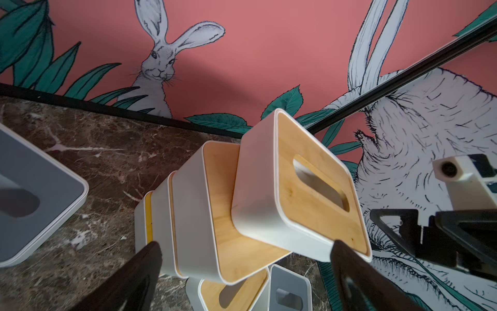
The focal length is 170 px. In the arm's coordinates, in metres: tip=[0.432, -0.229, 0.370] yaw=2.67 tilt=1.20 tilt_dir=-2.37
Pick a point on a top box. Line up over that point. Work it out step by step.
Top box: pixel (295, 188)
Spot straight below the gripper: (121, 271)
Error right in the image ≈ 0.064 m
Error up in the image ≈ 0.051 m
Image right, in the arm's axes = (cos(yaw), sin(yaw)) = (cos(2.67), sin(2.67)) = (-0.891, 0.454)
Image up, in the arm's axes = (-sin(yaw), cos(yaw)) = (-0.454, -0.891)
Move = error right * image right + error up * image up = 0.064 * (-0.891, 0.454) + 0.051 * (-0.454, -0.891) = (-0.080, -0.016) m
Goal = tip + move = (0.432, -0.229) + (-0.080, -0.016) = (0.352, -0.245) m
Distance to move = sqrt((-0.080)^2 + (-0.016)^2) = 0.082 m
Lined up before the move (within 0.02 m)? 0.082 >= 0.02, so no
